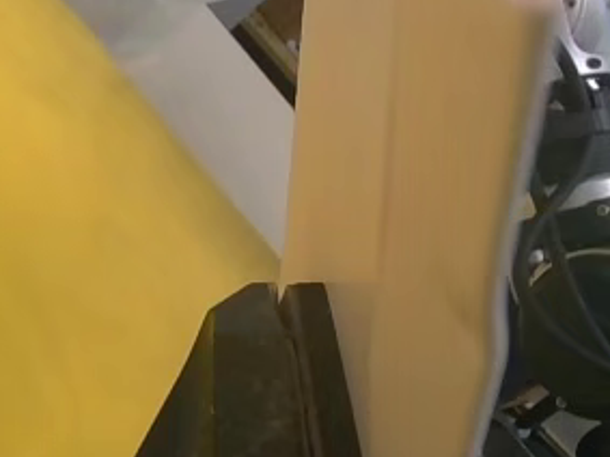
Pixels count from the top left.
### With the surface at x=283, y=389 as zero, what's the depth of the surface at x=591, y=257 in cm? Leave out the unit.
31.8

### Which is at a greater distance from the camera, the surface at x=108, y=266 or the surface at x=595, y=384?
surface at x=595, y=384

### Judging by depth only, is the surface at x=253, y=220 nearer to the viewer than the surface at x=604, y=199?
no

### does the surface at x=177, y=113 sit further than 99 cm away from the lens
no

### How far is it from the surface at x=108, y=266 over to the surface at x=177, y=113 in cm? Leave out the unit.
18.6

